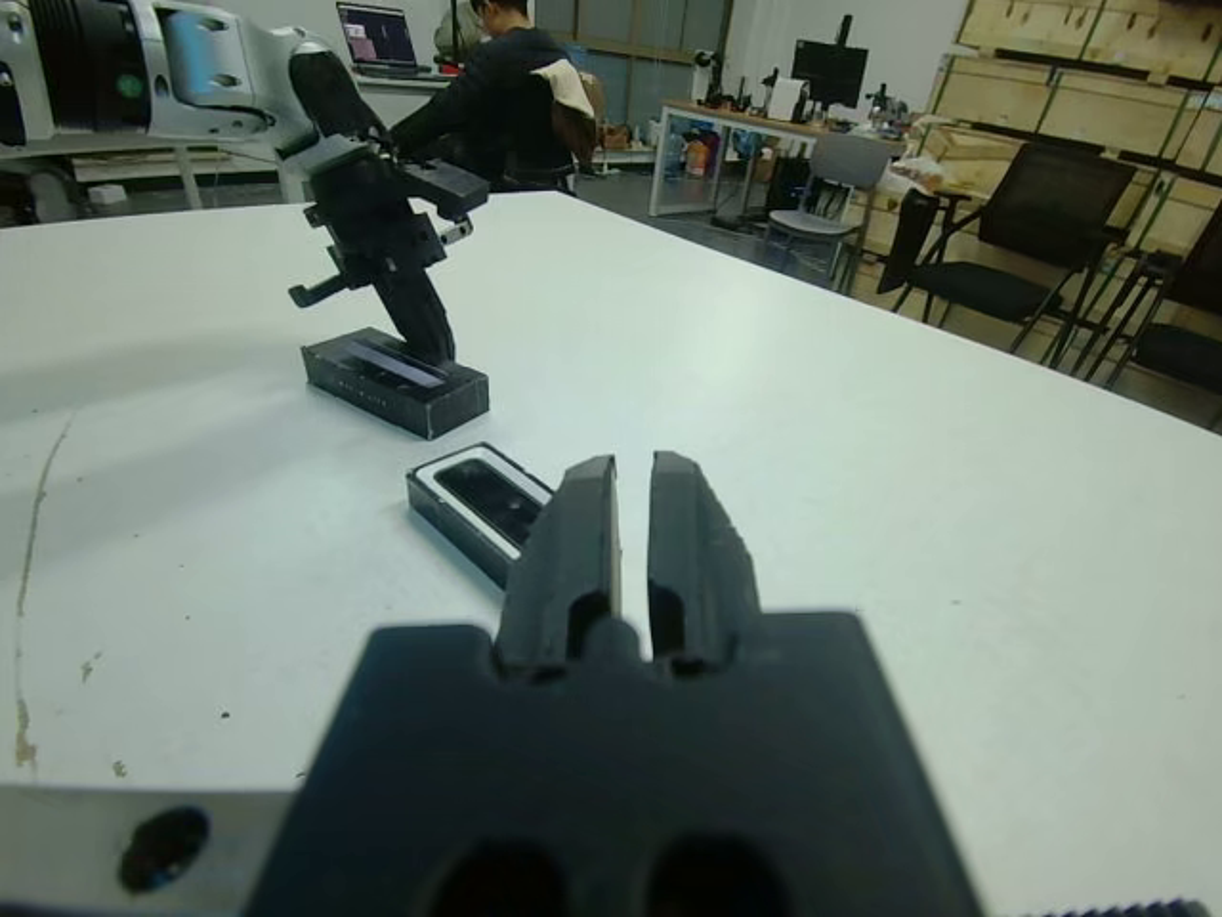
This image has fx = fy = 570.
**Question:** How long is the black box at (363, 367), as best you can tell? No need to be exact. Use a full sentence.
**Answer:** Measured along its longest side, the black box at (363, 367) is about 125mm.

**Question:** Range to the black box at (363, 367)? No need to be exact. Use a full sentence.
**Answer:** The range from the camera to the black box at (363, 367) is 363mm.

